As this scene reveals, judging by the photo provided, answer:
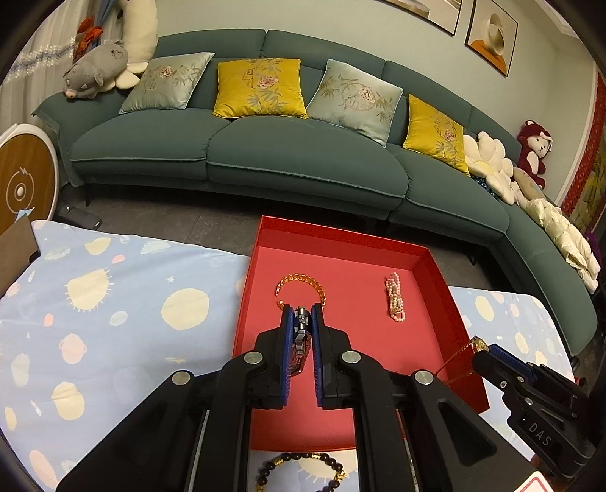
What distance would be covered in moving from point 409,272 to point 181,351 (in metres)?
0.320

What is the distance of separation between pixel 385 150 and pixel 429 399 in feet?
3.309

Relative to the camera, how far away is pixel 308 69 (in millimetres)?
965

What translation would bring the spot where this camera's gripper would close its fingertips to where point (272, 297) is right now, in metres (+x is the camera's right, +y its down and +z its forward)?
(-0.034, 0.012, 0.122)

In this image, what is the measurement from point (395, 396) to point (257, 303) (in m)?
0.198

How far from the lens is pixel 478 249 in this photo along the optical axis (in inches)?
44.20

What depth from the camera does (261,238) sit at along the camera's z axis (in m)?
0.295

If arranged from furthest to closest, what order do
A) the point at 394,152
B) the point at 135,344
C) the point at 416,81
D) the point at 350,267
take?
the point at 416,81
the point at 394,152
the point at 350,267
the point at 135,344

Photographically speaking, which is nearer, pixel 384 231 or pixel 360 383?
pixel 360 383

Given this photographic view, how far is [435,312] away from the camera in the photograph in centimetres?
26.9

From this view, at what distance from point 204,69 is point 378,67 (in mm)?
961

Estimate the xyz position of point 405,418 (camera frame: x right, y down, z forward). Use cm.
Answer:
(3.1, 5.0, 5.4)

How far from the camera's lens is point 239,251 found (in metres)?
0.839

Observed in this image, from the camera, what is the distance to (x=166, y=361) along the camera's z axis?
6.72 inches

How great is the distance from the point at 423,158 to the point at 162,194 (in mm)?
1268

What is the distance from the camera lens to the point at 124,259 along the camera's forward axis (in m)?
0.230

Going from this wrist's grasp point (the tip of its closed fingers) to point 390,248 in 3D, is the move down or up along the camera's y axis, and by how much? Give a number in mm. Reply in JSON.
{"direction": "up", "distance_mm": 44}

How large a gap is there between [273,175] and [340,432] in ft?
2.270

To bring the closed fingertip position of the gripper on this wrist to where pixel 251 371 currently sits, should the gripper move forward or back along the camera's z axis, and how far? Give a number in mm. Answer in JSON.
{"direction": "back", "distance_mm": 62}

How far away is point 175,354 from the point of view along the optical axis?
0.179 meters

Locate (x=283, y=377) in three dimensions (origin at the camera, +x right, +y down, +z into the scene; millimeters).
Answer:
(-7, 40, 69)

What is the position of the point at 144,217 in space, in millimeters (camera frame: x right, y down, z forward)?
(-699, -161, 849)

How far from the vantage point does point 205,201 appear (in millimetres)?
1011

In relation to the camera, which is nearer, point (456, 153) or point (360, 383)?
point (360, 383)

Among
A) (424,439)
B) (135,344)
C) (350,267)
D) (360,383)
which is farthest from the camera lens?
(350,267)

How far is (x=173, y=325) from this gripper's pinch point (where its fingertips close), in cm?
15.0

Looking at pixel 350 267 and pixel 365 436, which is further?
pixel 350 267
